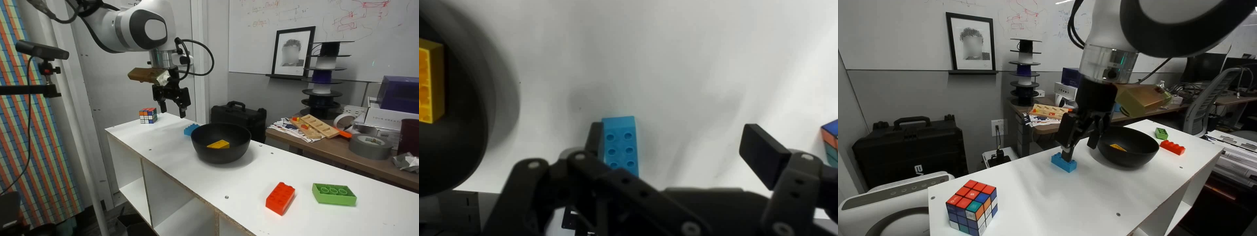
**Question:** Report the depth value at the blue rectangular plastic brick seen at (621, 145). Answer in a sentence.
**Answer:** Its depth is about 21.2 centimetres.

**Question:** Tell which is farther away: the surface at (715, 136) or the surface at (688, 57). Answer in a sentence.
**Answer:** The surface at (715, 136) lies farther out.

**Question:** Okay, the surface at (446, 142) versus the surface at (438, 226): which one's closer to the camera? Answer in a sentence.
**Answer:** The surface at (446, 142) is closer.

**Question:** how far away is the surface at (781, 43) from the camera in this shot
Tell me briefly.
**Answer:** Estimated at 21.4 centimetres.

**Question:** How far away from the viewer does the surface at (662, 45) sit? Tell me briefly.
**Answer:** Depth: 21.2 centimetres.

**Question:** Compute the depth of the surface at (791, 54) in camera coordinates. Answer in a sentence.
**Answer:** It's 21.9 centimetres away.

